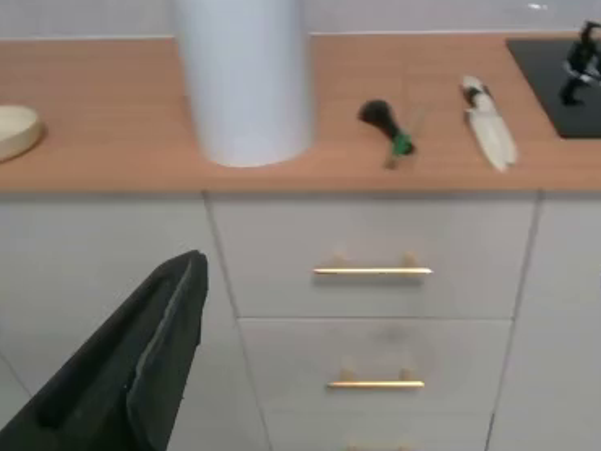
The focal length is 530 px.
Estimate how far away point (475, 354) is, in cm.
75.9
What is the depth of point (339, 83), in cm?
75.5
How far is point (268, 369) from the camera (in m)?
0.79
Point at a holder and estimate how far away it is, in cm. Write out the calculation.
Pixel: (240, 73)
Opposite edges: (186, 82), (310, 69)
Size in the image = sqrt((310 - 186)^2 + (82 - 69)^2) = 125 px
Physical size: about 12.9 cm
Distance = focal length * physical size / size in the image = 530 * 12.9 / 125 = 54.7 cm
